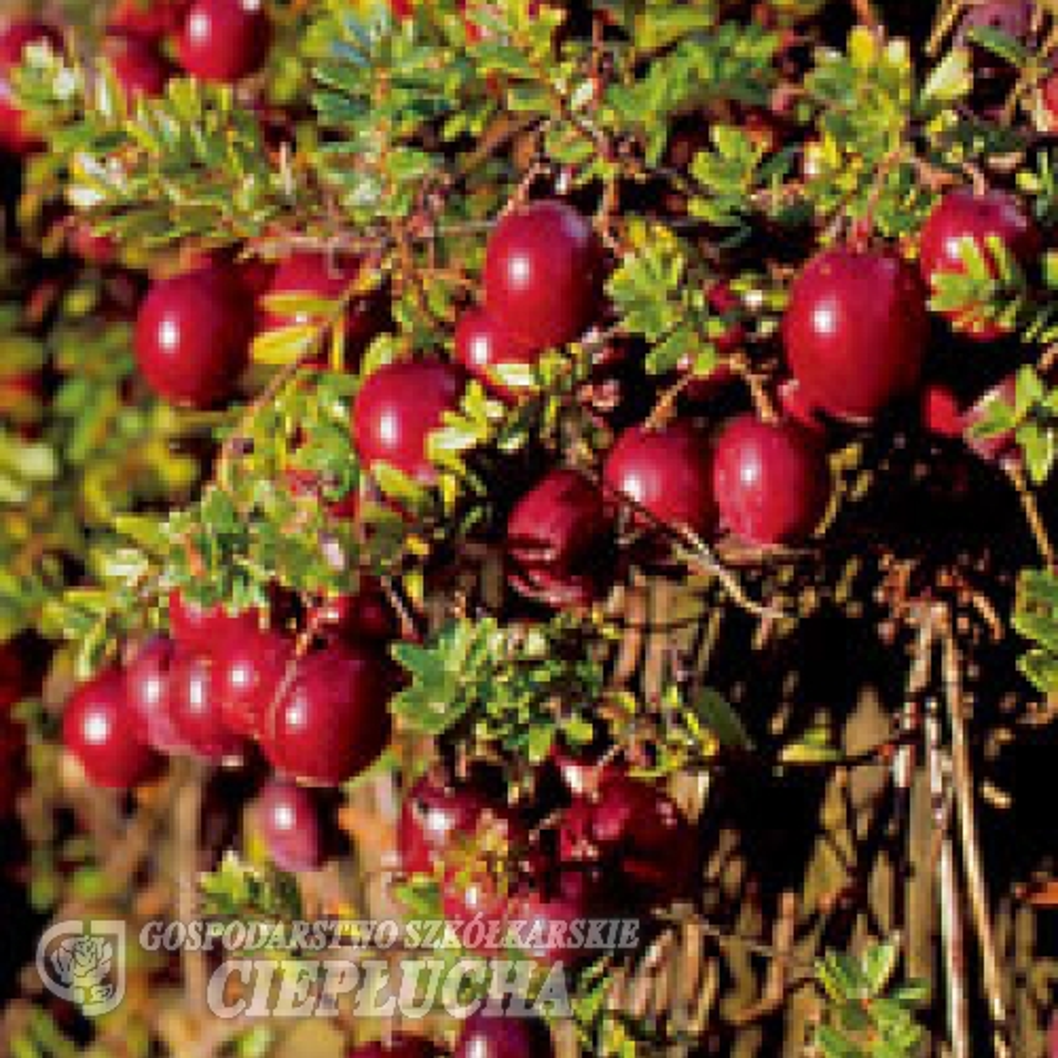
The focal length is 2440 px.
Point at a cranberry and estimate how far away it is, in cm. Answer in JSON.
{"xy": [855, 331], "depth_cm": 26.0}
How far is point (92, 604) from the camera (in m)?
0.295
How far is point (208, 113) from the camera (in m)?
0.303
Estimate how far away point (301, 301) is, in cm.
29.9
